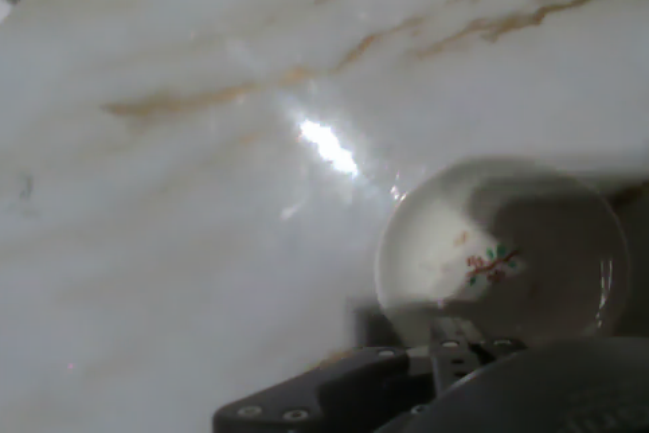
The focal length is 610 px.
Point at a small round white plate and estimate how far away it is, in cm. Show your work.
Location: (504, 252)
Edge pixels: (379, 252), (626, 252)
Apparent size = 626 − 379 = 247 px
True size ≈ 10.7 cm
Distance = focal length × true size ÷ apparent size = 610 × 10.7 ÷ 247 = 26.4 cm
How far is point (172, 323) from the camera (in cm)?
28.0
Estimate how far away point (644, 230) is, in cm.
26.3
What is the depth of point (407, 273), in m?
0.271
